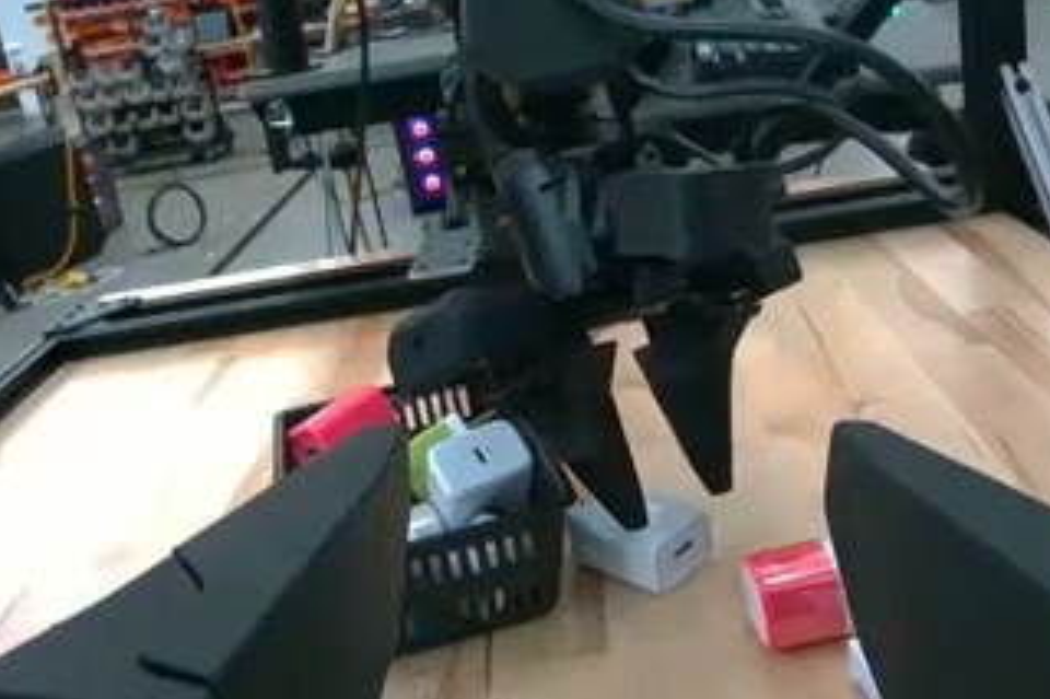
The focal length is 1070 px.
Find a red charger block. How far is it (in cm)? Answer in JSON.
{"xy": [798, 615], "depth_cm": 36.0}
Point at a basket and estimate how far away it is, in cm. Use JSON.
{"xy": [487, 566], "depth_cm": 39.1}
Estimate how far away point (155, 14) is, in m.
4.40
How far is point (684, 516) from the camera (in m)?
0.42
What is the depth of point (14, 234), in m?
3.54
